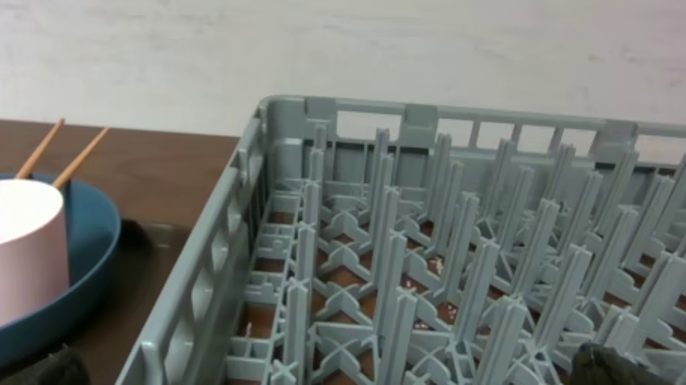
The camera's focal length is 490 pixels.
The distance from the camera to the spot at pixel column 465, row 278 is 15.0 in.
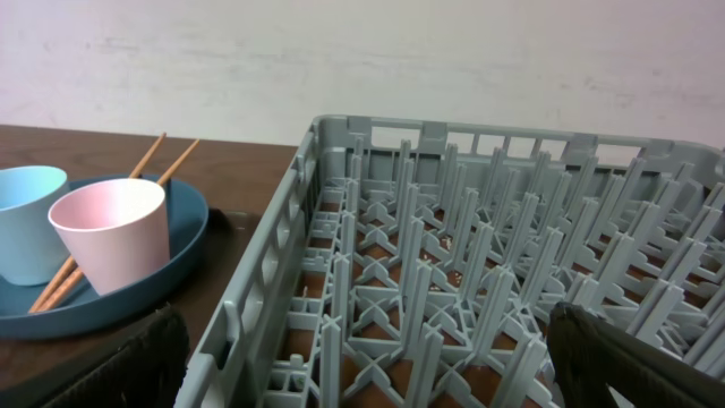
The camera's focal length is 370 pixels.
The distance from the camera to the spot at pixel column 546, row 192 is 18.0 in.
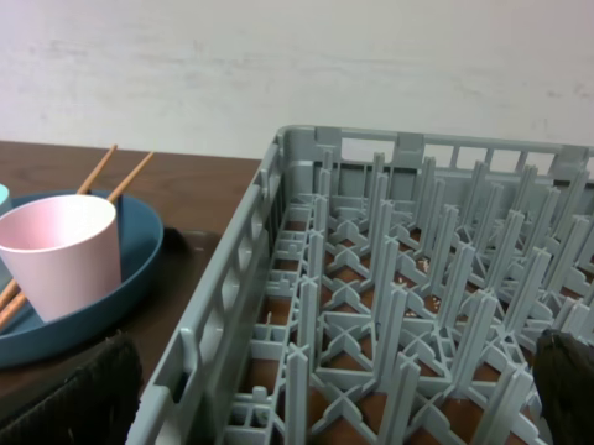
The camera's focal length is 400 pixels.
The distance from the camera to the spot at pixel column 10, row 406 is 2.7 in.
